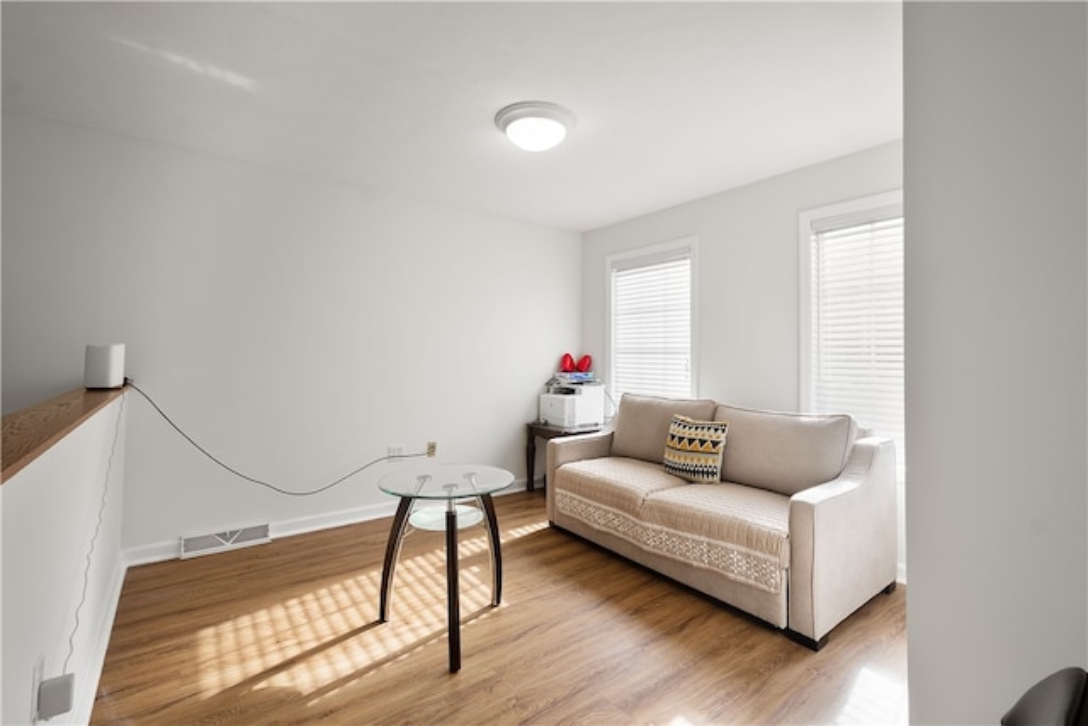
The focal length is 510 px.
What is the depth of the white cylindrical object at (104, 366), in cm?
249.6
